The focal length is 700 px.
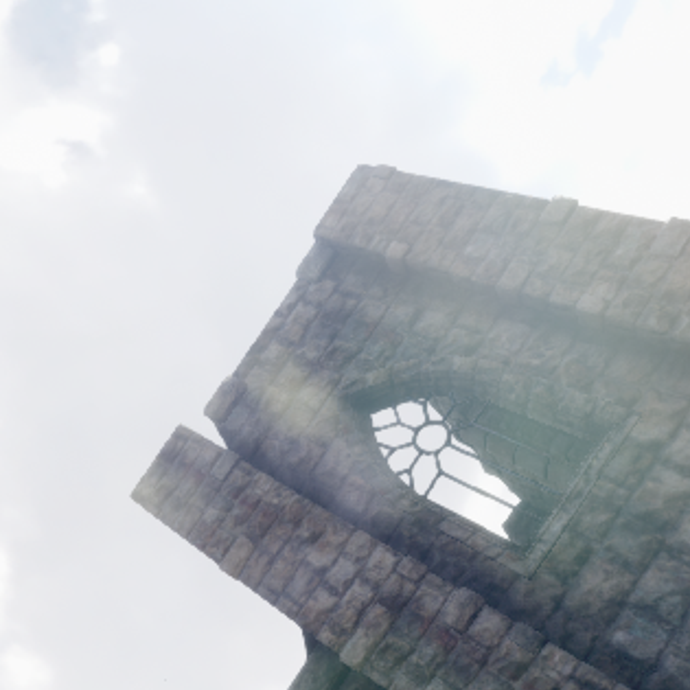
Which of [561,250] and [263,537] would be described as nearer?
[263,537]

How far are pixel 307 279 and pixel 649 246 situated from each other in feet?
14.4

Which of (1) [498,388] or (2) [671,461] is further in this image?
(1) [498,388]

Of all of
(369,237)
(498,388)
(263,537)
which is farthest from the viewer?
(369,237)

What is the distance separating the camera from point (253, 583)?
8049mm

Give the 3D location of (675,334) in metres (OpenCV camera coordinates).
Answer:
(3.33, -0.01, 8.01)

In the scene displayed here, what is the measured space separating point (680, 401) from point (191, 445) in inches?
230

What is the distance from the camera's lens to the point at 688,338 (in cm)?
794

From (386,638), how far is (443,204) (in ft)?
19.0

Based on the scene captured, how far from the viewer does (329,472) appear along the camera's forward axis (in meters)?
8.89

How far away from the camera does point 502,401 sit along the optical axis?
8935 millimetres

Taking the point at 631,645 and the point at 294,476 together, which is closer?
the point at 631,645

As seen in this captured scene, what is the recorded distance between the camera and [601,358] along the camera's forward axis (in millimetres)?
8499

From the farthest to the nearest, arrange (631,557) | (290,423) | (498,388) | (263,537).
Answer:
(290,423) > (498,388) > (263,537) > (631,557)

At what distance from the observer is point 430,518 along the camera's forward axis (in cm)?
811

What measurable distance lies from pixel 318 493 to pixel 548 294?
11.6ft

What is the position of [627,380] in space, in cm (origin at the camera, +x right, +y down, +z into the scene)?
(300, 47, 824)

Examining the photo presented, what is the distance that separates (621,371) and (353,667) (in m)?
4.35

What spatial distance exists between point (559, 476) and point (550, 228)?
5.58 metres

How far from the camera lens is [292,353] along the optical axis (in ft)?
33.5

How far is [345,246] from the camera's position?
1058cm

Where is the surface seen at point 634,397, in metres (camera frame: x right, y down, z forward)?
(3.03, 0.65, 8.10)

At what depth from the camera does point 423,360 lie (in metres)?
9.30
